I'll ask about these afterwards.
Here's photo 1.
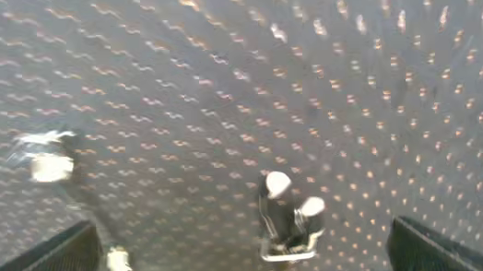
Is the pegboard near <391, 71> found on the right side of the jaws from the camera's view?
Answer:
yes
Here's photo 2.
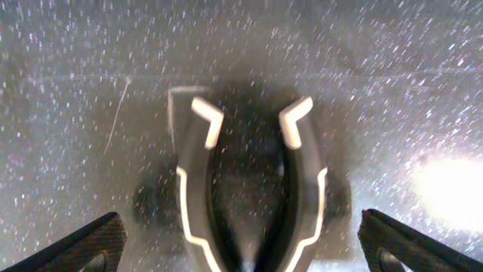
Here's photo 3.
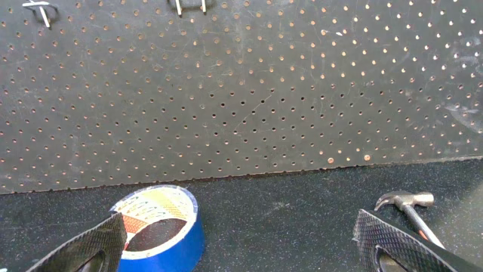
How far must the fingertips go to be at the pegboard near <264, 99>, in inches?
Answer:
9.2
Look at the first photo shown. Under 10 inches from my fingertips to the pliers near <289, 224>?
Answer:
yes
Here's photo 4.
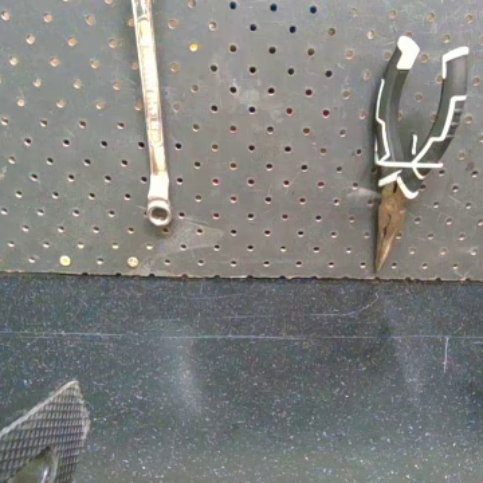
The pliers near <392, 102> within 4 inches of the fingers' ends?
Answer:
no
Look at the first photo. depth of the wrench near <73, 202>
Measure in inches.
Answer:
10.7
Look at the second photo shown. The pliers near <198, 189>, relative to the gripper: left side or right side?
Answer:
left
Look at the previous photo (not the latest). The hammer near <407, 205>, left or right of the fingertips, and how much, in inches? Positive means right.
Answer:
7.2
